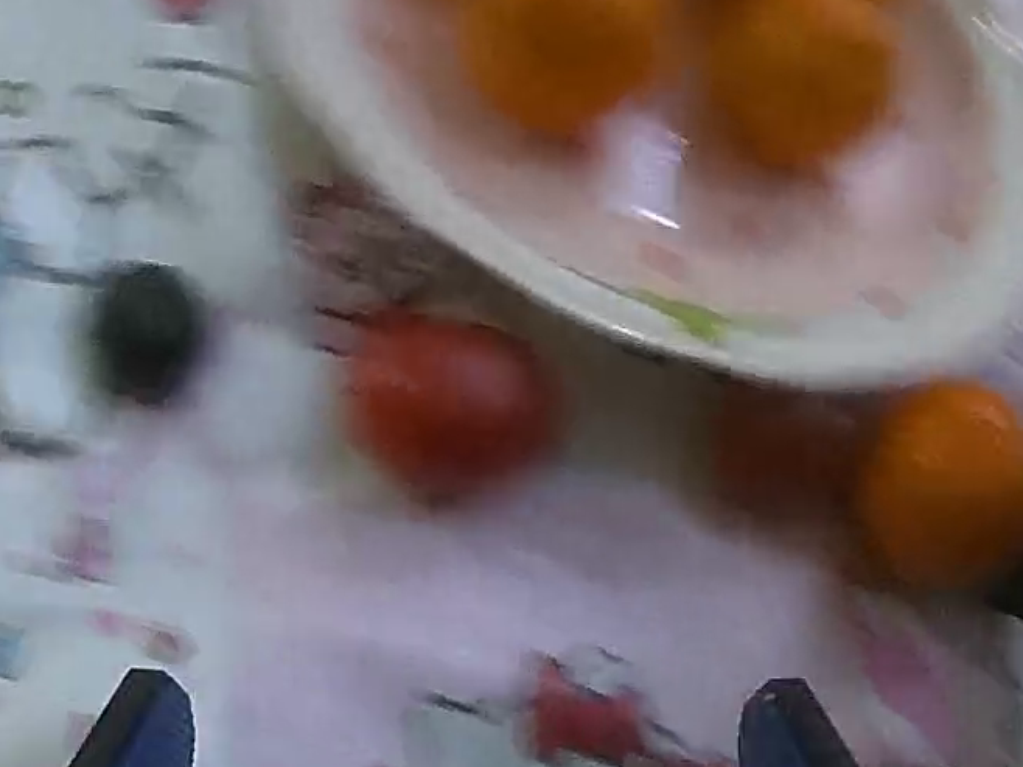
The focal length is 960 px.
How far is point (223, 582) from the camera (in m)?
0.157
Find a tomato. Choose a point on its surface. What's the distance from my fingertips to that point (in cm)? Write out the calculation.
Where the fingertips would meet: at (460, 692), depth ≈ 13.1 cm
Tomato: at (451, 403), depth ≈ 15.9 cm
Ahead = object depth - fingertip depth = 15.9 - 13.1 = 2.8 cm
Right of the fingertips ≈ -0.1 cm
Down from the fingertips ≈ -4.1 cm
Distance = √(ahead² + right² + down²) = √(2.8² + (-0.1)² + (-4.1)²) = 5.0 cm
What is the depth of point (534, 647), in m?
0.164
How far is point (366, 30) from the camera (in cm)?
19.3
